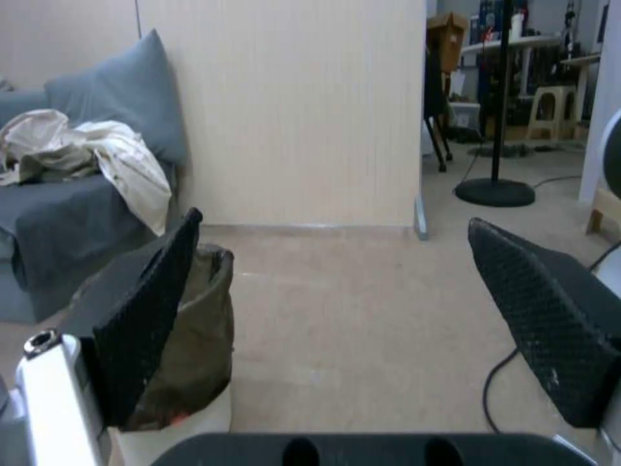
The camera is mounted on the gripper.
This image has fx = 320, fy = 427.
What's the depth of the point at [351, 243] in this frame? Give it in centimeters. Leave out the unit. 131.7
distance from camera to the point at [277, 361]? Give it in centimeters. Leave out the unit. 75.0
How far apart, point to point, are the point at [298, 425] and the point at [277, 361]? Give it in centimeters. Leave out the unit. 16.9
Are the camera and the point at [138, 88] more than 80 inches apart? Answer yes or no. no
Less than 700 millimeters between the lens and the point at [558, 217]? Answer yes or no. no
